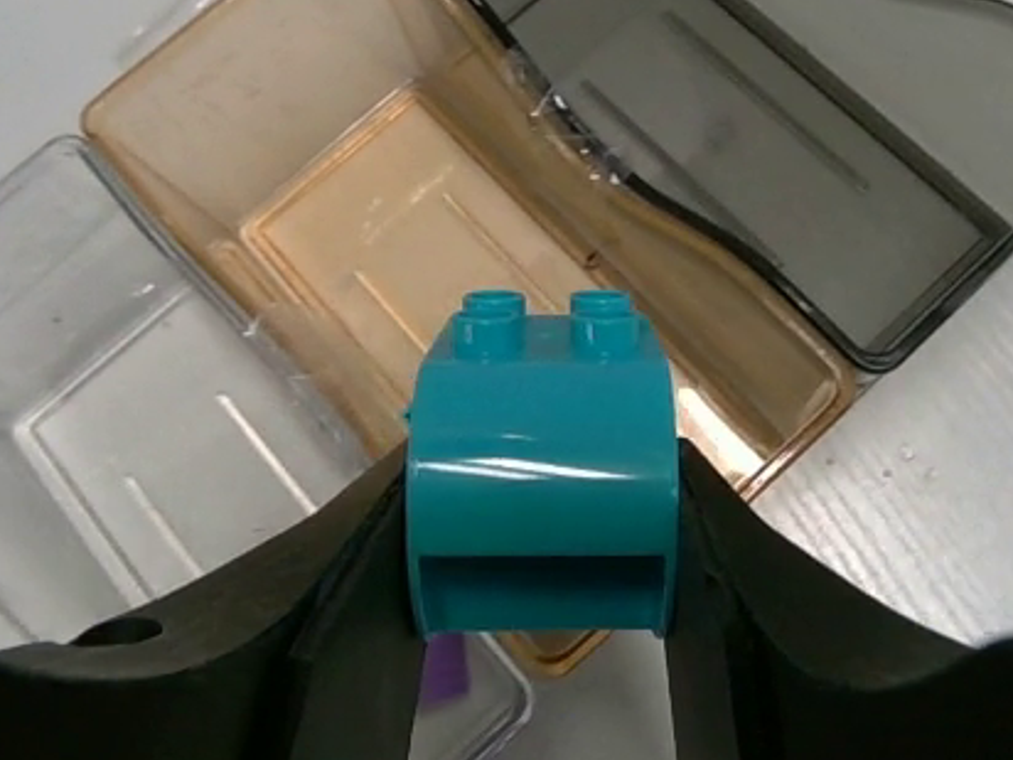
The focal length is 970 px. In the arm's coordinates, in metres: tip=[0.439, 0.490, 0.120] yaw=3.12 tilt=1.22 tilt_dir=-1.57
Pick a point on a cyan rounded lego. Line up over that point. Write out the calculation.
Cyan rounded lego: pixel (542, 463)
Spot straight below the gripper: (550, 461)
Gap right in the image ≈ 0.003 m
Gap up in the image ≈ -0.007 m
Image right, in the arm's axes = (cos(yaw), sin(yaw)) = (cos(3.12), sin(3.12)) = (-1.000, 0.022)
Image up, in the arm's axes = (-sin(yaw), cos(yaw)) = (-0.022, -1.000)
Move = gap right * image right + gap up * image up = 0.003 * (-1.000, 0.022) + (-0.007) * (-0.022, -1.000) = (-0.003, 0.007) m
New position = tip + move = (0.439, 0.490) + (-0.003, 0.007) = (0.436, 0.497) m
Length of the move = sqrt((-0.003)^2 + 0.007^2) = 0.008 m
Lined up before moving (within 0.02 m)? 0.008 < 0.02, so yes
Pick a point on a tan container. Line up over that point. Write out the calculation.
Tan container: pixel (370, 168)
Spot straight below the gripper: (550, 461)
Gap right in the image ≈ -0.063 m
Gap up in the image ≈ 0.106 m
Image right, in the arm's axes = (cos(yaw), sin(yaw)) = (cos(3.12), sin(3.12)) = (-1.000, 0.022)
Image up, in the arm's axes = (-sin(yaw), cos(yaw)) = (-0.022, -1.000)
Move = gap right * image right + gap up * image up = -0.063 * (-1.000, 0.022) + 0.106 * (-0.022, -1.000) = (0.061, -0.107) m
New position = tip + move = (0.439, 0.490) + (0.061, -0.107) = (0.500, 0.383) m
Length of the move = sqrt(0.061^2 + (-0.107)^2) = 0.123 m
Lined up before moving (within 0.02 m)? 0.123 >= 0.02, so no
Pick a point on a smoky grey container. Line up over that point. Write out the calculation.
Smoky grey container: pixel (837, 119)
Spot straight below the gripper: (550, 461)
Gap right in the image ≈ 0.068 m
Gap up in the image ≈ 0.114 m
Image right, in the arm's axes = (cos(yaw), sin(yaw)) = (cos(3.12), sin(3.12)) = (-1.000, 0.022)
Image up, in the arm's axes = (-sin(yaw), cos(yaw)) = (-0.022, -1.000)
Move = gap right * image right + gap up * image up = 0.068 * (-1.000, 0.022) + 0.114 * (-0.022, -1.000) = (-0.071, -0.113) m
New position = tip + move = (0.439, 0.490) + (-0.071, -0.113) = (0.368, 0.377) m
Length of the move = sqrt((-0.071)^2 + (-0.113)^2) = 0.133 m
Lined up before moving (within 0.02 m)? 0.133 >= 0.02, so no
